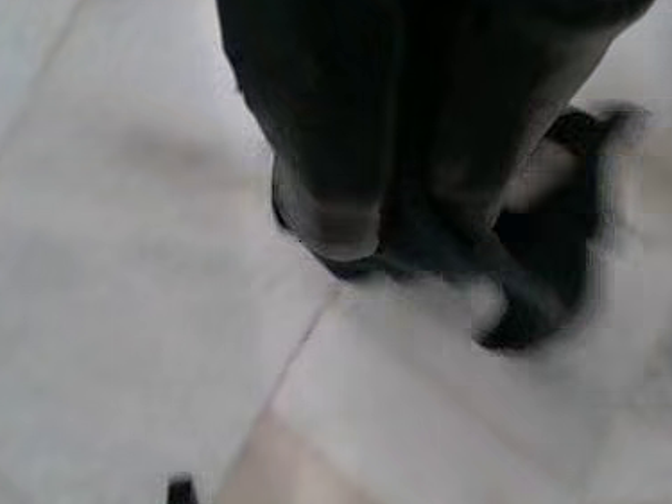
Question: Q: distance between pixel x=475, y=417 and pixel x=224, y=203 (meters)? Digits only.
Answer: 0.281

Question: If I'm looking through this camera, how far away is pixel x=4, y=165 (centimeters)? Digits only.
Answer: 62.7

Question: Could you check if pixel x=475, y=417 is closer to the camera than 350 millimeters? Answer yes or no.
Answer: no

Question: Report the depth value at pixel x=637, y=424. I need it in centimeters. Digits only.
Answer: 60.3

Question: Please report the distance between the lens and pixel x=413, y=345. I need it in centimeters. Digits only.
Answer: 60.9

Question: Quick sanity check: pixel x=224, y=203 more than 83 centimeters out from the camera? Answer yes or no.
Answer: no

